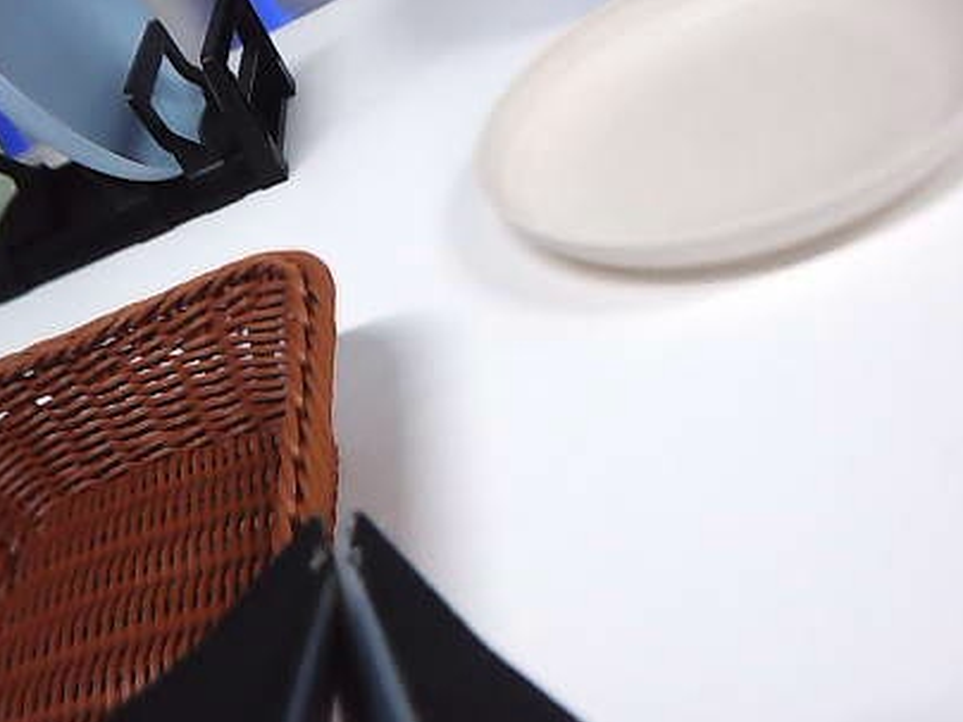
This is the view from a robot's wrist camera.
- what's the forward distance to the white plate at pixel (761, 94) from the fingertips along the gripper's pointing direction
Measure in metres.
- 0.333 meters
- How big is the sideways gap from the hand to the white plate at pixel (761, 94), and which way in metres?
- right 0.169 meters
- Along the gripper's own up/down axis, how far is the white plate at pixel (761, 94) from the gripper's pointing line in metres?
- up 0.007 meters
